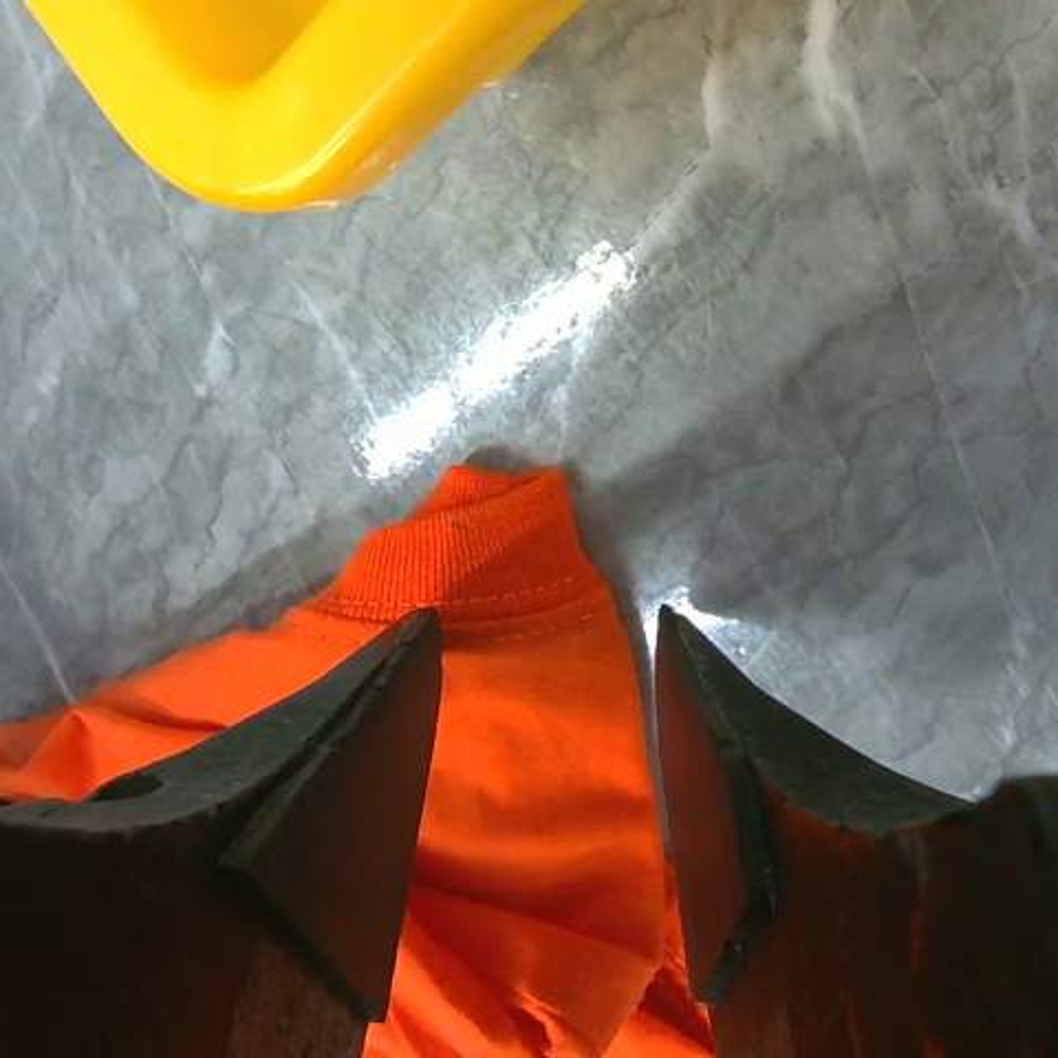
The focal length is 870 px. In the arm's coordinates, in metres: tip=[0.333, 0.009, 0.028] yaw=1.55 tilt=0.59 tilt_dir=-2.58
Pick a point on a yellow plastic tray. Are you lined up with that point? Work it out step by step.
Yellow plastic tray: at (265, 104)
Where the gripper would land: (558, 615)
Gap right in the picture: about -0.008 m
Gap up in the picture: about 0.080 m
Picture right, in the arm's axes = (cos(yaw), sin(yaw)) = (cos(1.55), sin(1.55)) = (0.021, 1.000)
Picture up, in the arm's axes = (-sin(yaw), cos(yaw)) = (-1.000, 0.021)
Move = gap right * picture right + gap up * picture up = -0.008 * (0.021, 1.000) + 0.080 * (-1.000, 0.021) = (-0.080, -0.006) m
Target = tip + move = (0.333, 0.009) + (-0.080, -0.006) = (0.253, 0.003) m
Distance to move = sqrt((-0.080)^2 + (-0.006)^2) = 0.080 m
Lined up (within 0.02 m)? 0.080 >= 0.02, so no
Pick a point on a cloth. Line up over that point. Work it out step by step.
Cloth: at (541, 935)
Where the gripper would land: (558, 615)
Gap right in the picture: about 0.002 m
Gap up in the picture: about -0.061 m
Picture right, in the arm's axes = (cos(yaw), sin(yaw)) = (cos(1.55), sin(1.55)) = (0.021, 1.000)
Picture up, in the arm's axes = (-sin(yaw), cos(yaw)) = (-1.000, 0.021)
Move = gap right * picture right + gap up * picture up = 0.002 * (0.021, 1.000) + (-0.061) * (-1.000, 0.021) = (0.061, 0.001) m
Target = tip + move = (0.333, 0.009) + (0.061, 0.001) = (0.394, 0.010) m
Distance to move = sqrt(0.061^2 + 0.001^2) = 0.061 m
Lined up to begin with (within 0.02 m)? 0.061 >= 0.02, so no
